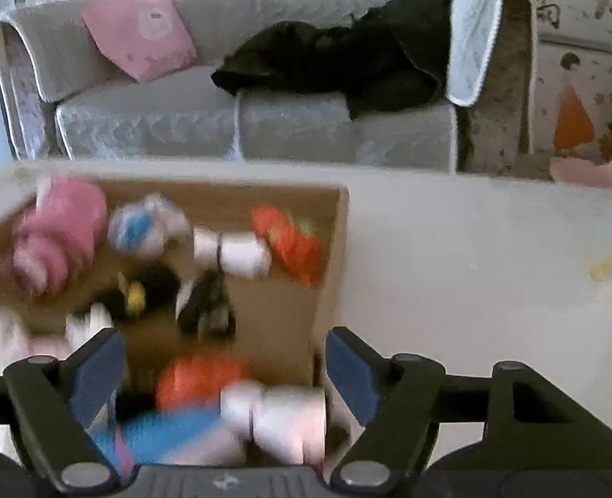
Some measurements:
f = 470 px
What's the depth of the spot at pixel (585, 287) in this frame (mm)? It's 365 mm away.
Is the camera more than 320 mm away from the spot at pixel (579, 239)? Yes
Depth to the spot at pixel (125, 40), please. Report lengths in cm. The depth is 140.0 cm.
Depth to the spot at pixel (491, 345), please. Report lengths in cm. It's 31.4 cm away.
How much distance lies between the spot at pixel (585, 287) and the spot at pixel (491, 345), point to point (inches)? Somewhere around 5.2 in.
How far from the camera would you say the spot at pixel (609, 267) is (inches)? About 15.3 in from the camera.
